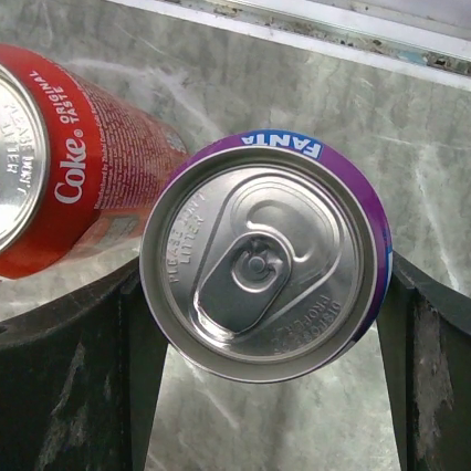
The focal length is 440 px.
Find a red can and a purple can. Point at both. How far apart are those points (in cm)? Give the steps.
Red can: at (51, 171), depth ≈ 10.4 cm
Purple can: at (268, 241), depth ≈ 10.1 cm
Difference in the image plane ≈ 5.5 cm
Depth difference = 10.4 - 10.1 = 0.3 cm
Total distance = √(difference in the image plane² + depth difference²) = √(5.5² + 0.3²) = 5.5 cm
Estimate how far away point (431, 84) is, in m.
0.21
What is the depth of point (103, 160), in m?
0.12
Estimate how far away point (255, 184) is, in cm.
10.2
